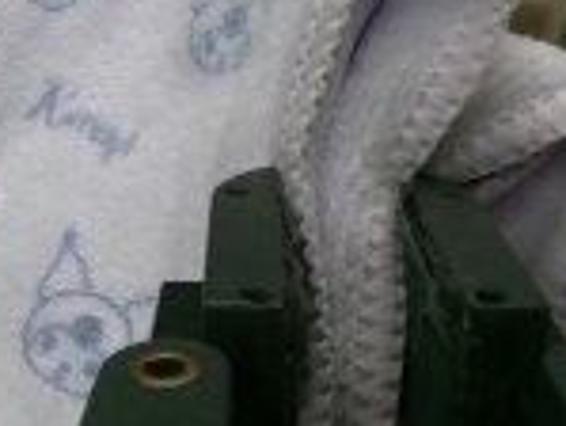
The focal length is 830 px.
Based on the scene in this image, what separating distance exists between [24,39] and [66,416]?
0.079m

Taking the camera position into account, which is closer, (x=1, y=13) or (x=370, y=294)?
(x=370, y=294)

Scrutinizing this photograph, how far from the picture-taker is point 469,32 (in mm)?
95

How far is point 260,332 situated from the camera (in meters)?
0.076

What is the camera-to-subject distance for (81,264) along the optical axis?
129mm

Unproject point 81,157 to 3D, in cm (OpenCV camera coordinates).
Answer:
(-3.5, -1.0, 14.3)

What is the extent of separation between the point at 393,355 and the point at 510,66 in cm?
3.9

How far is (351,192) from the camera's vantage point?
3.77 inches

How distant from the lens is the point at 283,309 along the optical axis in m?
0.076

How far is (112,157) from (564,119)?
0.252 feet

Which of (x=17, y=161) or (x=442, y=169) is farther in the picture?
(x=17, y=161)

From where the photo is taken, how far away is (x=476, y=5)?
3.74 inches

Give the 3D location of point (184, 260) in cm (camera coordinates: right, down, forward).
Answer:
(-1.5, 0.7, 12.2)

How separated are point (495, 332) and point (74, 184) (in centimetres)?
8.6

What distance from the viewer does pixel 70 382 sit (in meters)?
0.115

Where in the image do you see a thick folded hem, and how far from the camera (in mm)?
(355, 226), 94 mm

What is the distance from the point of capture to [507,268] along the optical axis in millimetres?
81

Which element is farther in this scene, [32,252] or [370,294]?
[32,252]
